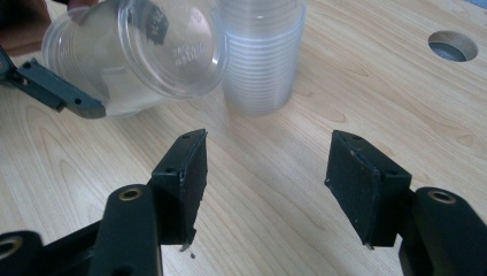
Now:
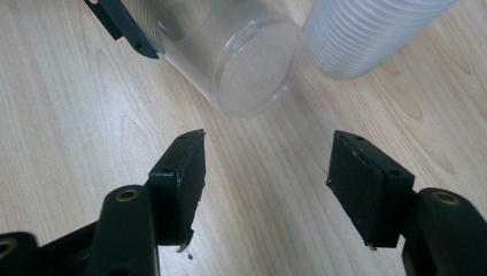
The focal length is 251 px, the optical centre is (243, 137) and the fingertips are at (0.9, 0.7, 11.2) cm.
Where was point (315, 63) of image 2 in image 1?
[242, 110]
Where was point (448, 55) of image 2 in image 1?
[345, 68]
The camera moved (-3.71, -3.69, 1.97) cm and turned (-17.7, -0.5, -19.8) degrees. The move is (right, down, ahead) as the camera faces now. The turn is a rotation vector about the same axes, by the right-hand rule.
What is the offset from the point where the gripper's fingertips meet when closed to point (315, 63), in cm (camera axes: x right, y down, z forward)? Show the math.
Same point in image 1: (242, 110)
Lens distortion: small
Corrected for the turn = (242, 110) rotated by (17.7, 0.5, 19.8) degrees = (268, 30)
Shift in x = 268 - 315 = -47 px
Pixels from centre = 268 - 243 = 25 px
Depth = (focal length * move right - pixels from centre * move ahead) / shift = (251 * (-3.71) - 25 * 1.97) / (-47) = (-931.21 - 49.25) / (-47) = -980.46 / (-47) = 20.9 cm
Right of the camera = (x - centre x) * depth / focal length = (315 - 243) * 20.9 / 251 = 6.0 cm
Down from the camera = (y - centre y) * depth / focal length = (63 - 137) * 20.9 / 251 = -6.2 cm
Offset = (right, down, depth) - fingertips = (6.0, -6.2, 20.9) - (0.9, 0.7, 11.2) = (5.1, -6.9, 9.7) cm
Between the fingers? no
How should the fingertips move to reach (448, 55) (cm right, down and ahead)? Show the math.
Same point in image 1: (345, 68)
Lens distortion: small
Corrected for the turn = (345, 68) rotated by (17.7, 0.5, 19.8) degrees = (394, 22)
Shift in x = 394 - 448 = -54 px
Pixels from centre = 394 - 243 = 151 px
Depth = (focal length * move right - pixels from centre * move ahead) / shift = (251 * (-3.71) - 151 * 1.97) / (-54) = (-931.21 - 297.47) / (-54) = -1228.68 / (-54) = 22.8 cm
Right of the camera ~ 18.9 cm
Down from the camera ~ -7.5 cm
Offset = (right, down, depth) - fingertips = (18.9, -7.5, 22.8) - (0.9, 0.7, 11.2) = (18.0, -8.2, 11.6) cm
Between the fingers? no
